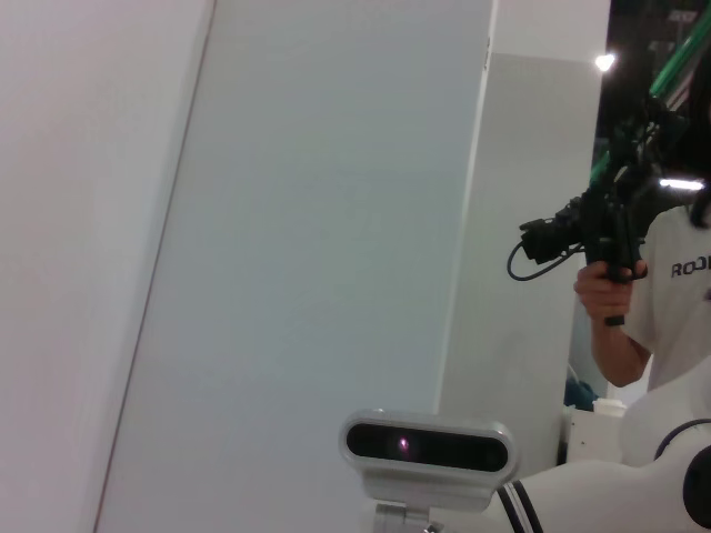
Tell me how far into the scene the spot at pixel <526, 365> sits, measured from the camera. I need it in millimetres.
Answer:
1632
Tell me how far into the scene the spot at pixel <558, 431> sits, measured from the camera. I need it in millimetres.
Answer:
1596
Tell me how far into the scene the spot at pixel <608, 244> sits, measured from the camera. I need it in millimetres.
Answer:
940
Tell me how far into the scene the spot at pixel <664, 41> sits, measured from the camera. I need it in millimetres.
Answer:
3722
